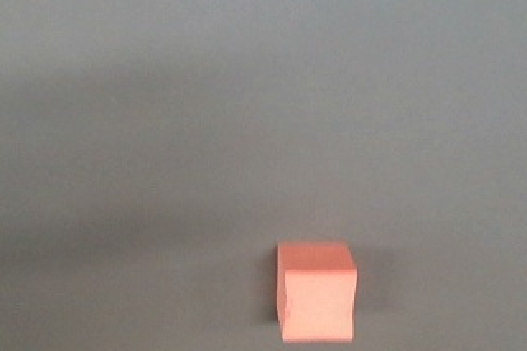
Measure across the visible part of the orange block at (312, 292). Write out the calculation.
True size ≈ 6.1 cm
Opposite edges: (277, 292), (354, 292)
Size in pixels = 354 − 277 = 77 px
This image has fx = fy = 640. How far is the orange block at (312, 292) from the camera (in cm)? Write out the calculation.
Depth = focal length × true size / size in pixels = 640 × 6.1 / 77 = 50.7 cm
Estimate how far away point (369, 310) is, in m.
0.59
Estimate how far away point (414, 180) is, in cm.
54.1
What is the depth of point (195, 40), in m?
0.49
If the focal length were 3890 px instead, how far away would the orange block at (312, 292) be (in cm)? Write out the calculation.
Depth = focal length × true size / size in pixels = 3890 × 6.1 / 77 = 308.2 cm
